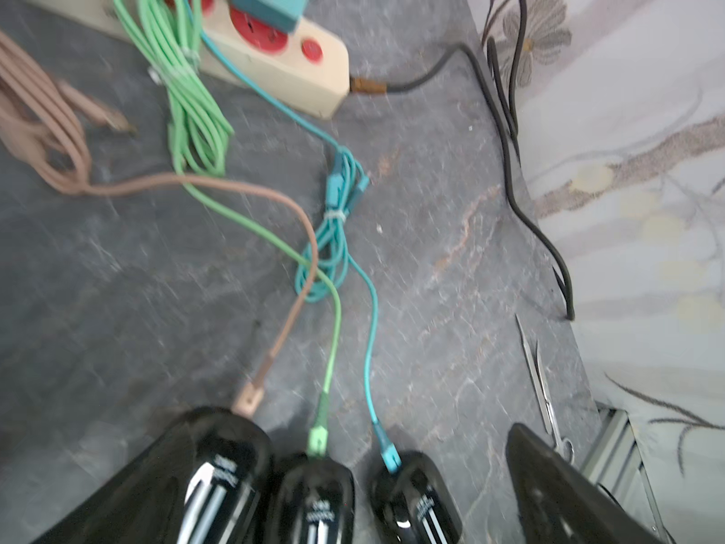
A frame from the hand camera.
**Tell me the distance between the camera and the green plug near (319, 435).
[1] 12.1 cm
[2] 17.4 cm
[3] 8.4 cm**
[2]

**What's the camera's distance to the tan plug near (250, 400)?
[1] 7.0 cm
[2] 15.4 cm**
[2]

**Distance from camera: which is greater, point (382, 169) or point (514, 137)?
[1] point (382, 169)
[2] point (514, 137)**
[2]

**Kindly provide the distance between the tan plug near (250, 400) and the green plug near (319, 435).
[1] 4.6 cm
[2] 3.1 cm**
[1]

